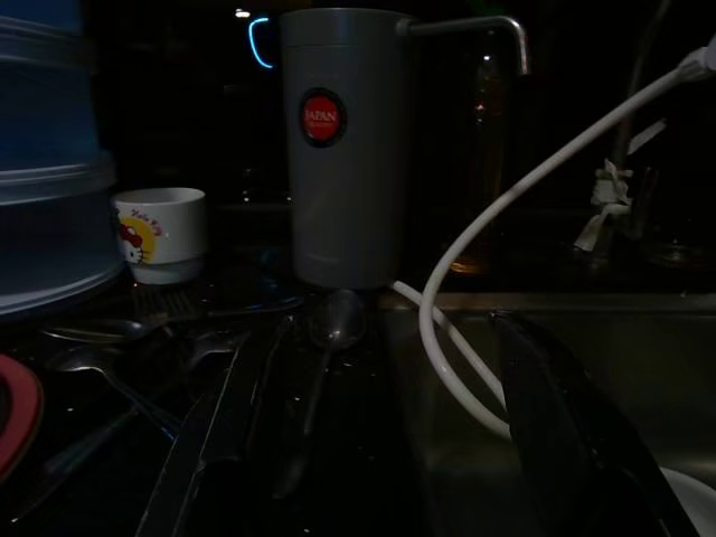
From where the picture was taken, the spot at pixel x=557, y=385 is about 7.7cm away.
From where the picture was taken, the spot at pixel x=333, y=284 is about 41.7cm away.
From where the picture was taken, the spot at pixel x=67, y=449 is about 21.9cm away.
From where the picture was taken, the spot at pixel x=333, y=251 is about 40.6cm away.
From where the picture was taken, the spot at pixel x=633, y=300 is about 46.5cm away.
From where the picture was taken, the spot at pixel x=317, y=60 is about 35.5cm away.
